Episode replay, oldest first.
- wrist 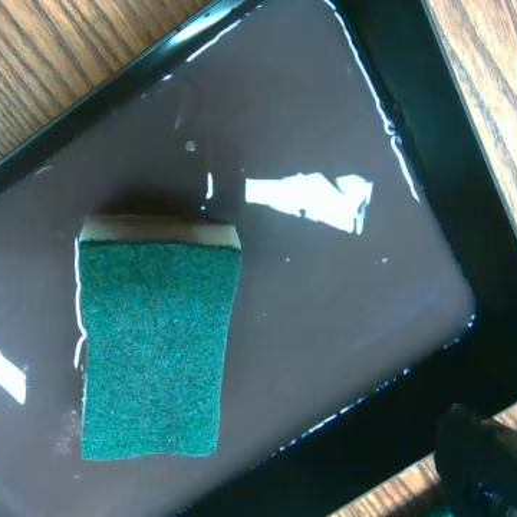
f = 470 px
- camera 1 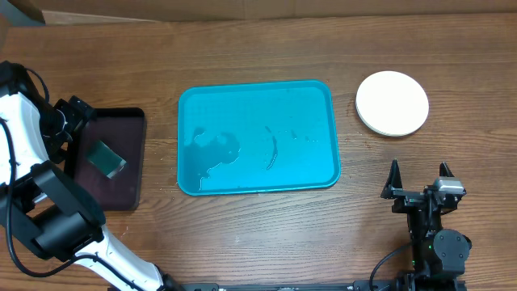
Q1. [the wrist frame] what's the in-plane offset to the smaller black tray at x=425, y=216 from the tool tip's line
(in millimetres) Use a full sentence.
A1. The lateral and vertical move bringing the gripper in line with the smaller black tray at x=425, y=216 is 90 millimeters to the right and 4 millimeters up.

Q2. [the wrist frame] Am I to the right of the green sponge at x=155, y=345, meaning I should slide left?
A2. yes

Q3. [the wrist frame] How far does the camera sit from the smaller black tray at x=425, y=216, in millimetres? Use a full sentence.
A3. The distance from the camera to the smaller black tray at x=425, y=216 is 193 millimeters.

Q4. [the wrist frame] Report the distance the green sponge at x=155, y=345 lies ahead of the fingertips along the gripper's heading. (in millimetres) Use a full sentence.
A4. Ignoring sideways offset, the green sponge at x=155, y=345 is ahead of the fingertips along the tool axis by 63 millimeters.

